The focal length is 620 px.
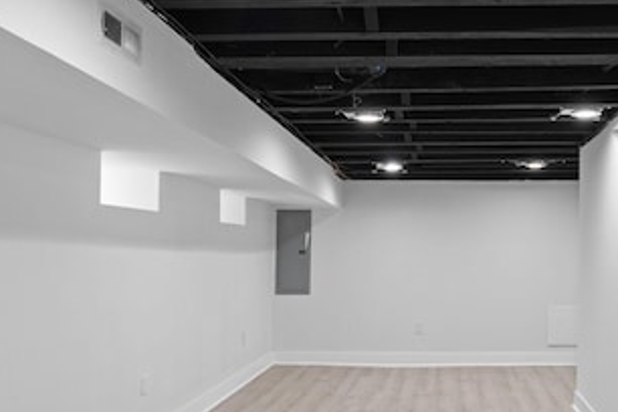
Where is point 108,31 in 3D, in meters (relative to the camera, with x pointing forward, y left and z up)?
(2.32, 0.64, 0.56)

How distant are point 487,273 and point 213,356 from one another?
3.52 meters

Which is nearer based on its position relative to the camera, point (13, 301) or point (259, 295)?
point (13, 301)

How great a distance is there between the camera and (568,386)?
5.87 meters

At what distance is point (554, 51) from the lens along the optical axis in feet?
8.84

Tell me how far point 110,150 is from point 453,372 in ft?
15.2

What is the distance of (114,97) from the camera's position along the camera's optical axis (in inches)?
97.0

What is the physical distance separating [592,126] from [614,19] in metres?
2.09

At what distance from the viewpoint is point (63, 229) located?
11.5ft

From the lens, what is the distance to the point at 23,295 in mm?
3176

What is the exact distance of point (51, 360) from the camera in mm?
3366

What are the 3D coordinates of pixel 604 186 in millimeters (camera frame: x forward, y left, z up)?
(4277, -2161, 152)

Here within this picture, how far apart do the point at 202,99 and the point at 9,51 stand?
1.19 m

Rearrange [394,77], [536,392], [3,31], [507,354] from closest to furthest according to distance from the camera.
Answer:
1. [3,31]
2. [394,77]
3. [536,392]
4. [507,354]

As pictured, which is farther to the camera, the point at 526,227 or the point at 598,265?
the point at 526,227

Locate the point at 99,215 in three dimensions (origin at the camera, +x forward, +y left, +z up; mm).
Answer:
(3875, 1157, -75)

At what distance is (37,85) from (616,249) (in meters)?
3.35

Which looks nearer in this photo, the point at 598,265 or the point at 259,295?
the point at 598,265

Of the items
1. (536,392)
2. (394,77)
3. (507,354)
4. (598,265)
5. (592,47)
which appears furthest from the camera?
(507,354)

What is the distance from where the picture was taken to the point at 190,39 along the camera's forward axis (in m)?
2.93

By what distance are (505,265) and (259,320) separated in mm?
3032

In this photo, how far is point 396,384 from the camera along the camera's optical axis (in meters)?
6.25

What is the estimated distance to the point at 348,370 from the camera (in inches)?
281
